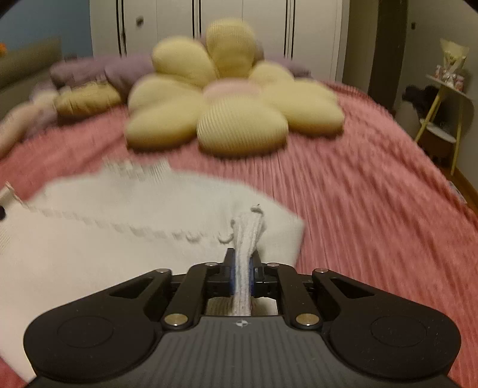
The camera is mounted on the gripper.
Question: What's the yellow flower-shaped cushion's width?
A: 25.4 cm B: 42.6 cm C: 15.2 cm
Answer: C: 15.2 cm

